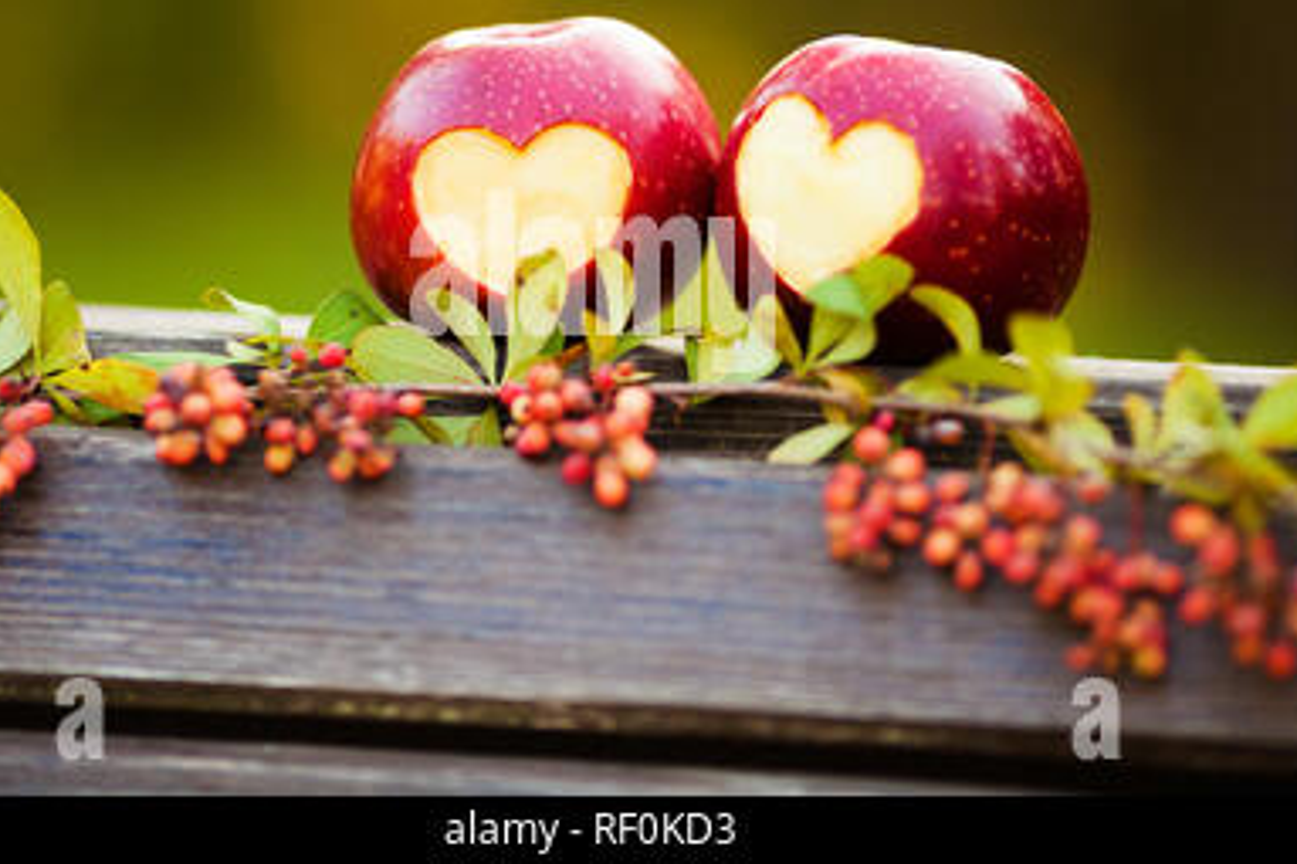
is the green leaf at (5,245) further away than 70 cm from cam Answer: No
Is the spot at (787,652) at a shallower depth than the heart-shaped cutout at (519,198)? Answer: Yes
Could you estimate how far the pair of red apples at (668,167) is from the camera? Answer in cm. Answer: Its depth is about 38.5 cm.
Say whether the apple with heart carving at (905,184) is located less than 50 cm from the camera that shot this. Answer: Yes
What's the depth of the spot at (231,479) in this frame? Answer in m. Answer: The spot at (231,479) sits about 0.322 m away.
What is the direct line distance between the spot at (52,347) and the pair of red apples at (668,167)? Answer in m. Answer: It's about 0.134 m.
